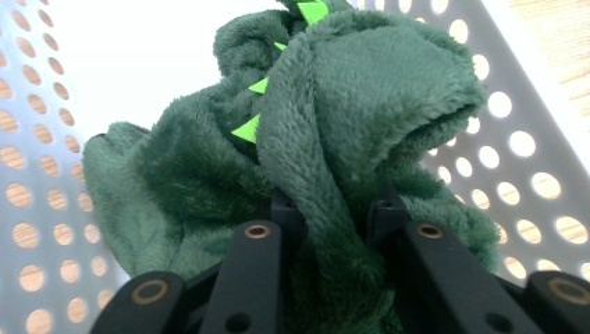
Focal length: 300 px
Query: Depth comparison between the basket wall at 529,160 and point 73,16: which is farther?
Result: point 73,16
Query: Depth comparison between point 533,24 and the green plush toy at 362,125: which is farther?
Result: point 533,24
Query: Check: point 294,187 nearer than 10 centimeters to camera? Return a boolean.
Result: true
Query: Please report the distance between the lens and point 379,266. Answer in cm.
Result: 7.8 centimeters or so.
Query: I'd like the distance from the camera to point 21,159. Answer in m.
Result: I'd estimate 0.108 meters.
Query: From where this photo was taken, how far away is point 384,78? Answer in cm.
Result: 7.8 centimeters or so.
